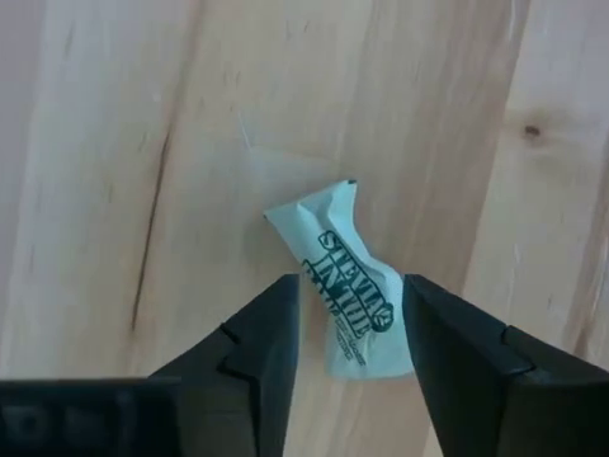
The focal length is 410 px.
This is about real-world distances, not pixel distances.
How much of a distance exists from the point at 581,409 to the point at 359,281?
7.0cm

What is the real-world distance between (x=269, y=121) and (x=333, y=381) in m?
0.078

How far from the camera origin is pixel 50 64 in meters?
0.120

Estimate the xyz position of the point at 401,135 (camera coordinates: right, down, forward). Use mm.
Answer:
(28, -27, 117)

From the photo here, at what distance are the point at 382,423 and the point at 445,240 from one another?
58 millimetres

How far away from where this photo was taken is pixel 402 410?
123 mm

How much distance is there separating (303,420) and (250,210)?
0.065 meters

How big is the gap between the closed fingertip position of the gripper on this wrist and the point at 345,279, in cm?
0.8

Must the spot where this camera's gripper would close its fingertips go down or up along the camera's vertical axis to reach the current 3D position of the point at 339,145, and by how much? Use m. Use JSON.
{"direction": "up", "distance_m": 0.042}

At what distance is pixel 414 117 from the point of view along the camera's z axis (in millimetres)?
116

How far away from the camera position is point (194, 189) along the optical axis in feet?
0.396

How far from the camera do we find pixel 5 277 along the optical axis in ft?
0.413

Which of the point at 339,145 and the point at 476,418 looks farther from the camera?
the point at 339,145

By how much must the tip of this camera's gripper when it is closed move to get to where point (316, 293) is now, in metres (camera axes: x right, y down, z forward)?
(-0.012, 0.001, 0.012)

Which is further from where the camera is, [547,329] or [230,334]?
[547,329]

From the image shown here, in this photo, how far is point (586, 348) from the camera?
0.119 m

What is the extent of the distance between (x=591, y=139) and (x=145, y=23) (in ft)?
0.430

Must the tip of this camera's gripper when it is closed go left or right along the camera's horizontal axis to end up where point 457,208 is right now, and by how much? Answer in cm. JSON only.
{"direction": "right", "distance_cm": 2.9}

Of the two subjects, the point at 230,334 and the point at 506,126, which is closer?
the point at 230,334

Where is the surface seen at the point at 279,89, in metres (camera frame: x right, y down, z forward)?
(-0.007, -0.039, 0.117)

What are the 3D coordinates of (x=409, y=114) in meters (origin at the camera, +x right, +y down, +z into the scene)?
(0.030, -0.032, 0.116)

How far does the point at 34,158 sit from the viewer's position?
122 mm

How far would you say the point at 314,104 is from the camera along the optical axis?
0.117 m

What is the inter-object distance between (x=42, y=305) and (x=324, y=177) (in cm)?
9.2

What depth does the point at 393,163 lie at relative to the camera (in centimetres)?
11.7
